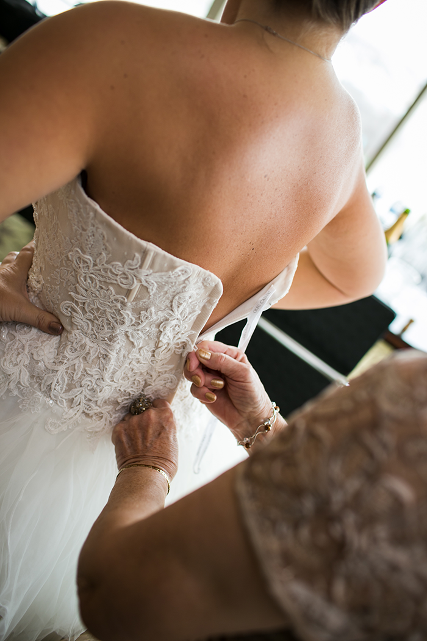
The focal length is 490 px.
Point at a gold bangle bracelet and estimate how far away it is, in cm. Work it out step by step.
Position in the image: (151, 469)
Edge pixels: (125, 465), (169, 478)
Size in the image = √((169 - 125)² + (478 - 465)²) = 46 px
True size ≈ 6.0 cm
Depth = focal length × true size / size in the image = 490 × 6.0 / 46 = 63.9 cm
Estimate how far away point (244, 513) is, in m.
0.35
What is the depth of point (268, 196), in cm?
56.1
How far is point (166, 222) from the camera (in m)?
0.55
